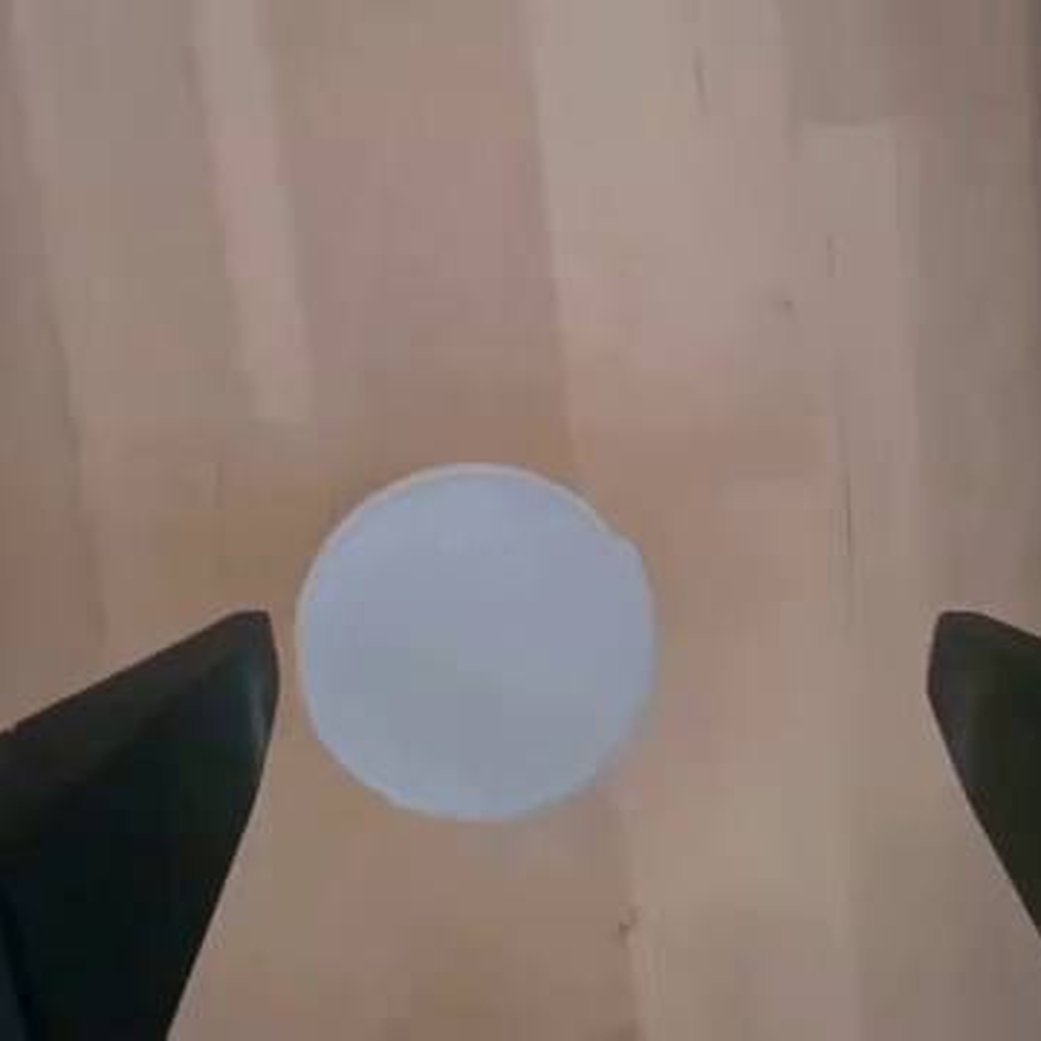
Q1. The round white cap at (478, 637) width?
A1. ~4.1 cm

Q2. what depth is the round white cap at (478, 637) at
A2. ~10.7 cm

